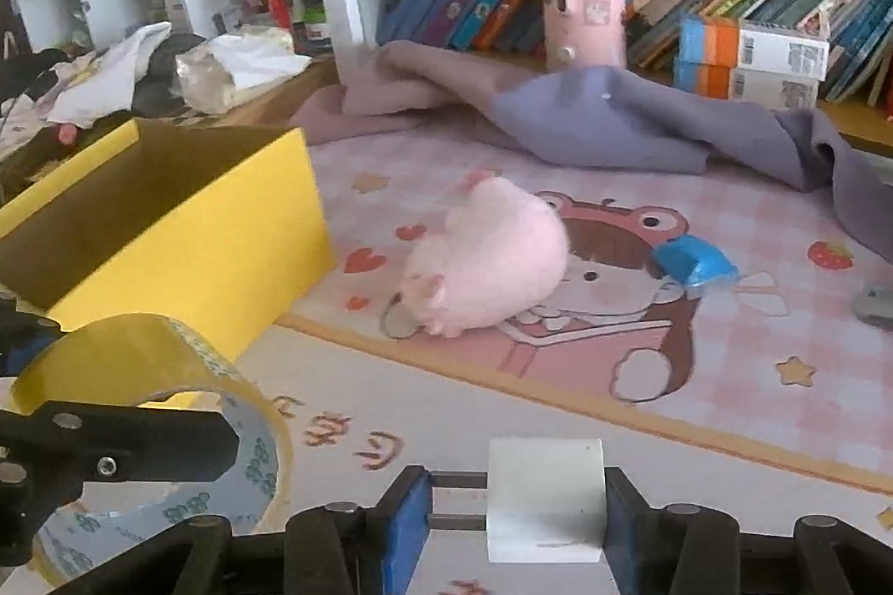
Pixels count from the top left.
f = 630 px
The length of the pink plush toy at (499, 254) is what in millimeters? Roughly 105 millimeters
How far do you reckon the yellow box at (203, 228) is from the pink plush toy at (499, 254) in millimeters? Roughly 183 millimeters
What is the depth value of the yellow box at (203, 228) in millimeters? Roughly 346 millimeters
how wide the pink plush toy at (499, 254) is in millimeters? Roughly 73 millimeters
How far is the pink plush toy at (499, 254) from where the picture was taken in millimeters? Roughly 359 millimeters
